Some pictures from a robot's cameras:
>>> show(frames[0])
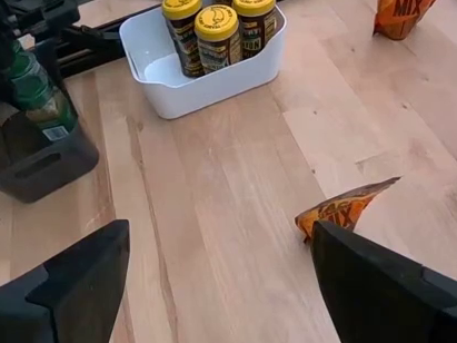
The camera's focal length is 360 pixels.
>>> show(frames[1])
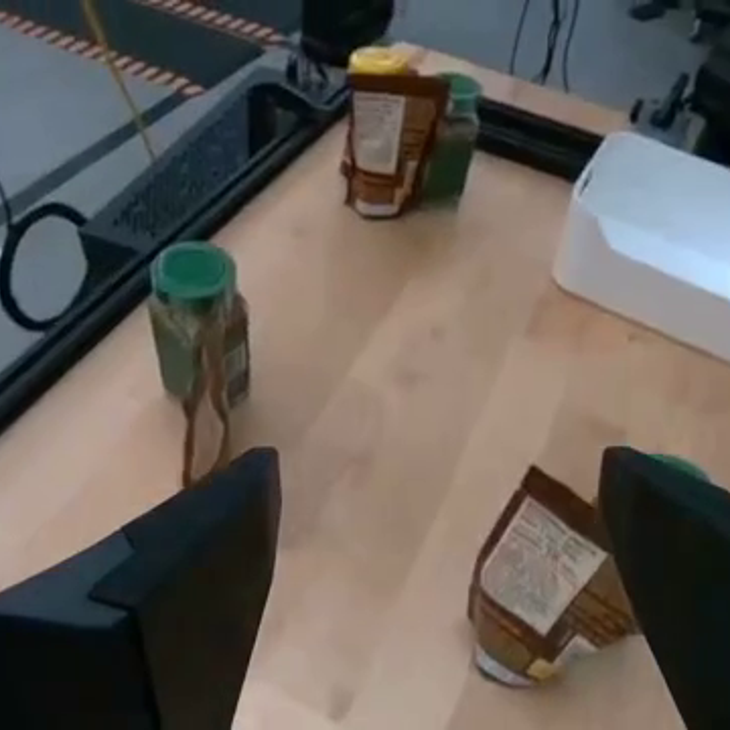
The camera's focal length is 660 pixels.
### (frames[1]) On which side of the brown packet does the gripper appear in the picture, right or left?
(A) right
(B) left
B

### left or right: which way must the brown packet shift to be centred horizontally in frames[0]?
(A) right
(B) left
B

